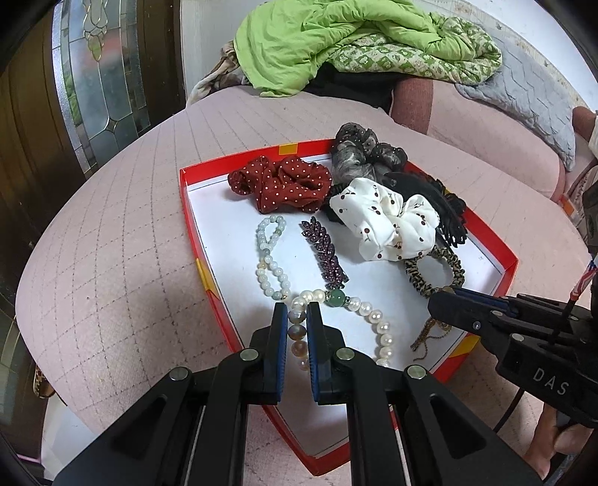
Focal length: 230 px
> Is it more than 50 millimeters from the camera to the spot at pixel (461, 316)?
yes
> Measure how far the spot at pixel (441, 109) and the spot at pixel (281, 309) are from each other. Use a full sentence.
The distance separating the spot at pixel (441, 109) and the spot at pixel (281, 309) is roughly 670 millimeters.
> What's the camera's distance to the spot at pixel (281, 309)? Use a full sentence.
The spot at pixel (281, 309) lies at roughly 112 millimeters from the camera.
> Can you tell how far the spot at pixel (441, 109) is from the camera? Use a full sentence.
The spot at pixel (441, 109) has a depth from the camera of 450 millimeters.
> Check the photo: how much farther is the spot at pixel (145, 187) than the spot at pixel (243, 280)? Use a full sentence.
The range offset of the spot at pixel (145, 187) beyond the spot at pixel (243, 280) is 73 millimeters.
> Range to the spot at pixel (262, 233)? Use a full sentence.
The range from the camera to the spot at pixel (262, 233) is 177 millimeters.
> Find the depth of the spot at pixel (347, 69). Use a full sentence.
The spot at pixel (347, 69) lies at roughly 470 millimeters from the camera.
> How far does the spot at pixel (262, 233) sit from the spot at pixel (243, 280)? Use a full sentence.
Between the spot at pixel (243, 280) and the spot at pixel (262, 233), the distance is 42 millimeters.
